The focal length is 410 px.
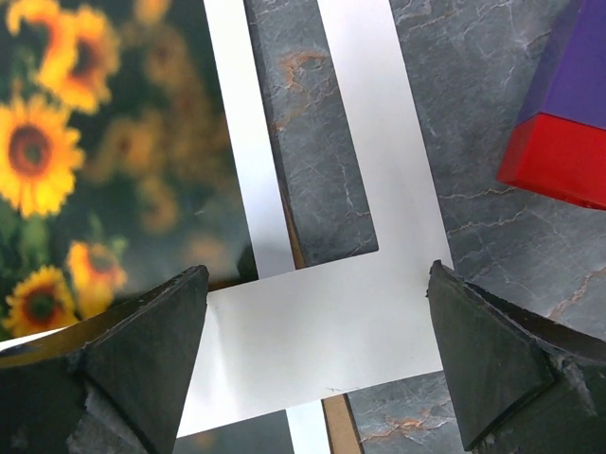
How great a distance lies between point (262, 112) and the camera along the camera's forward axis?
16.2 cm

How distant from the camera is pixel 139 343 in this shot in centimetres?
9.4

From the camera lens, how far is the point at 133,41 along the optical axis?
0.175m

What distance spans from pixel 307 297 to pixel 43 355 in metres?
0.104

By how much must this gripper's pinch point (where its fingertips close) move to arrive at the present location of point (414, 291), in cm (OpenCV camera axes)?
(3.7, 0.7, 0.4)

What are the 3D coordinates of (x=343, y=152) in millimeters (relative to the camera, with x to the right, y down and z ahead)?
(16, -28, 156)

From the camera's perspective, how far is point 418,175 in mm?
149

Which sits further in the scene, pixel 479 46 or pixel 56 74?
pixel 56 74

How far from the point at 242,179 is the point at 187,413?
0.107 metres

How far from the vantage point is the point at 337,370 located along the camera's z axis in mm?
164

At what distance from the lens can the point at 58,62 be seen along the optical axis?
186mm

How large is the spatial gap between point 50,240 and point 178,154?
0.262 ft

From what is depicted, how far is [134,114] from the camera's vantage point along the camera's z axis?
0.178 meters

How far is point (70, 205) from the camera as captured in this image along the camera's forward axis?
19.2cm

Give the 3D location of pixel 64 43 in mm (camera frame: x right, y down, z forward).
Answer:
(-105, -81, 184)

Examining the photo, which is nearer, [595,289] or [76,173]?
[595,289]

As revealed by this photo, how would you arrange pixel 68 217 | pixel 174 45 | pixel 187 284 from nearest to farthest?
pixel 187 284 < pixel 174 45 < pixel 68 217

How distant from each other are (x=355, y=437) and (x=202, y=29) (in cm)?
17.7

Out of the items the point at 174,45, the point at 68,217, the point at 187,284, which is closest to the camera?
the point at 187,284

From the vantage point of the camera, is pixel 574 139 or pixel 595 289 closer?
pixel 574 139

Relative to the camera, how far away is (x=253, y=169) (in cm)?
16.5

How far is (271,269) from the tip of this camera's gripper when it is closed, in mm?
26

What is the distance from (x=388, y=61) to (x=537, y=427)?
124 millimetres

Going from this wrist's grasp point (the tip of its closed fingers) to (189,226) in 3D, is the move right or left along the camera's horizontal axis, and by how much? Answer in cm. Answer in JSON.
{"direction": "left", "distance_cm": 5.3}

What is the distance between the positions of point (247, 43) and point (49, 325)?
0.535ft

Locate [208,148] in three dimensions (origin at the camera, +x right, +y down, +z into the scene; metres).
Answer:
(-0.038, -0.032, 0.170)

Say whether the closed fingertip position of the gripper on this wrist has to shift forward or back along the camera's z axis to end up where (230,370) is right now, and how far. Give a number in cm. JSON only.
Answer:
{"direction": "forward", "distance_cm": 2.6}
